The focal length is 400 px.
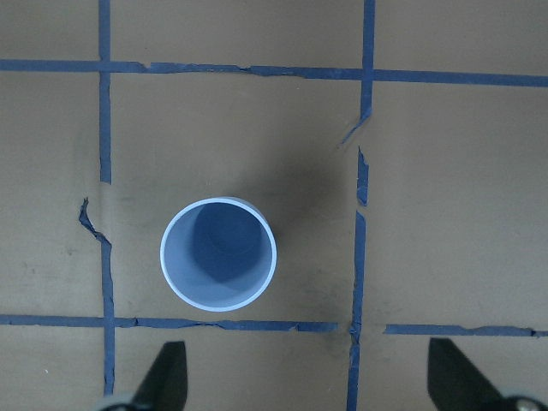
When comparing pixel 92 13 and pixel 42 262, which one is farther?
pixel 42 262

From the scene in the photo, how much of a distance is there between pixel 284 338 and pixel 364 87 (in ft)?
0.808

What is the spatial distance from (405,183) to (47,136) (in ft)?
1.081

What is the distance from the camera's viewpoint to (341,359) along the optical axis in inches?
15.10

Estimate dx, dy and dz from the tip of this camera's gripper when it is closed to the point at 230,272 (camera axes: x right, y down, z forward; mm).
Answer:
(-52, 0, 178)

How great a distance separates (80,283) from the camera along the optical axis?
1.223ft

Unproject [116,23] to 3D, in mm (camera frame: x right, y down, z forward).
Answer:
(-144, -158, 348)

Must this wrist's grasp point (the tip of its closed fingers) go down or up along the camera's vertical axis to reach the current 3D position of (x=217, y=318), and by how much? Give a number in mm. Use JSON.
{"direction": "down", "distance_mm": 51}

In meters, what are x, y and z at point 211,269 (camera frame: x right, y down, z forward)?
(-0.057, 0.056, 0.332)

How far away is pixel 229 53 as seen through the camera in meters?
0.352

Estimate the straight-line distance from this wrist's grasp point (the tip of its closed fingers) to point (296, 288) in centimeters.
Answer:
21.8

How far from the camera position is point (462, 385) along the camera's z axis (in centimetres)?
11.8

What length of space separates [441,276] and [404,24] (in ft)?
0.767

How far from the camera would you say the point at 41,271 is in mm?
371

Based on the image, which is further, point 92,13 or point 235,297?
point 92,13

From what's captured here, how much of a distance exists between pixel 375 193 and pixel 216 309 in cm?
18.2

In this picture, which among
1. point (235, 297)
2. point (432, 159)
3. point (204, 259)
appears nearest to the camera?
point (235, 297)

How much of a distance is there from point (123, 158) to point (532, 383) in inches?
17.71

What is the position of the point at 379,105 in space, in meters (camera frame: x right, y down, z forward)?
(0.091, -0.088, 0.358)

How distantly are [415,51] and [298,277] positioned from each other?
0.761ft

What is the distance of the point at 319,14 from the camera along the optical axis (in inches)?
13.76

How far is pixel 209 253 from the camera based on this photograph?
35.5 cm

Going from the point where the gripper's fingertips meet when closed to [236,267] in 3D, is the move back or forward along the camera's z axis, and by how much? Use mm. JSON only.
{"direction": "forward", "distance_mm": 188}

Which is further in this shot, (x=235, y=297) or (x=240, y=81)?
(x=240, y=81)

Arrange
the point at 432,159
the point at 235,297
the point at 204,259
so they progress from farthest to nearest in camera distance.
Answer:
the point at 432,159 → the point at 204,259 → the point at 235,297

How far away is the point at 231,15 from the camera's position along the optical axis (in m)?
0.349

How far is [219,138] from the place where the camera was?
1.180 feet
